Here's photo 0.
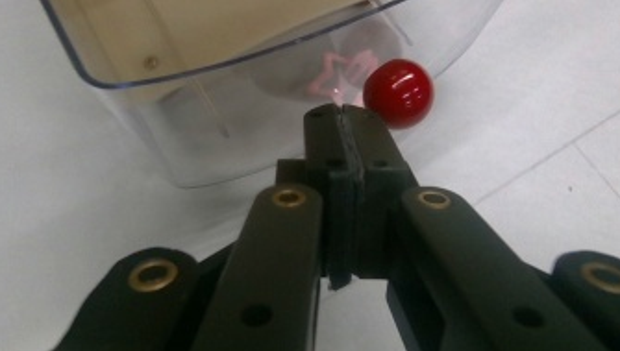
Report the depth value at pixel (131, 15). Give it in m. 0.145
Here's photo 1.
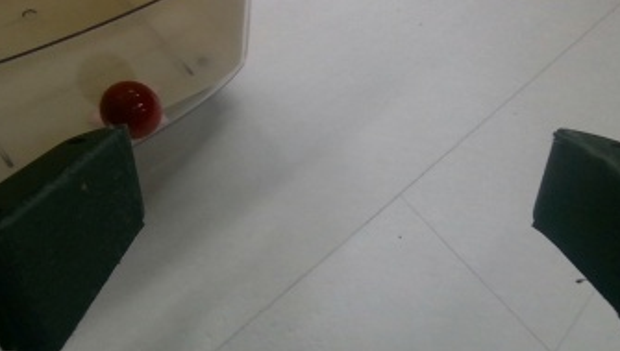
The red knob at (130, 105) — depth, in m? 0.117
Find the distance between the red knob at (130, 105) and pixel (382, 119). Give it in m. 0.128
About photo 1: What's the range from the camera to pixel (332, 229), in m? 0.175
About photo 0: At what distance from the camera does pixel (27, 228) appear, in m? 0.135
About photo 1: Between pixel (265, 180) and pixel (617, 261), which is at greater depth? pixel (265, 180)
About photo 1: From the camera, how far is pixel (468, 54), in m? 0.243
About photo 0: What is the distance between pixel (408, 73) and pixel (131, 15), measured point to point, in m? 0.101
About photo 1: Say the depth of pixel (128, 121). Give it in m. 0.117
